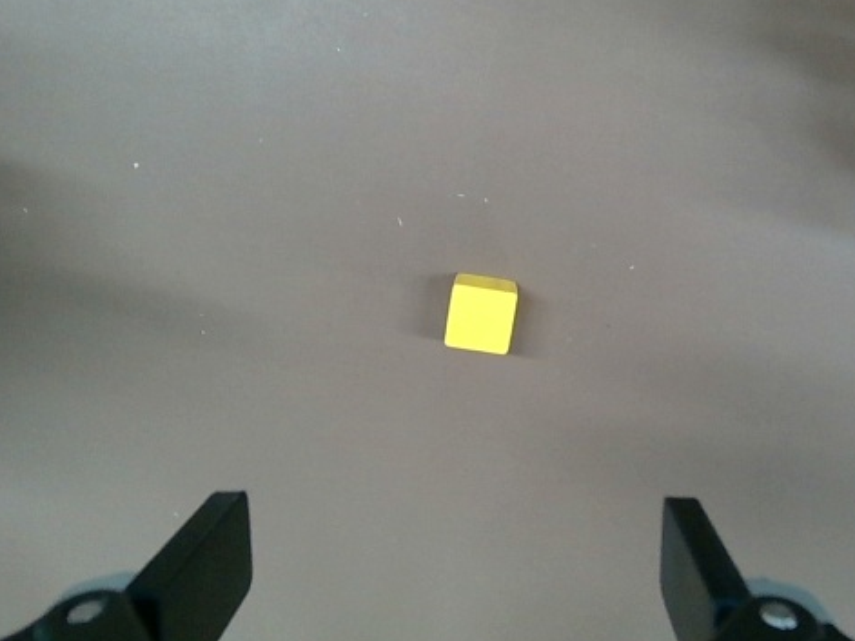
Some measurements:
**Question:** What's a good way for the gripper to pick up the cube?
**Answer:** Squeeze two opposite sides gently

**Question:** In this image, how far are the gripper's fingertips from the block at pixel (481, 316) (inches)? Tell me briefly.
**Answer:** 14.6 in away.

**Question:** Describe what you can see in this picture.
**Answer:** A single yellow cube sits near the middle of a plain greyish-brown surface dotted with a few tiny pale specks. Two dark gripper fingers reach in from the bottom corners. Soft shadows fall beside the cube and across parts of the surface.

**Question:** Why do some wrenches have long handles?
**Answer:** A longer handle gives more leverage, so it takes less force to turn a tight bolt.

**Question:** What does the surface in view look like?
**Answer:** Plain greyish-brown with tiny pale specks

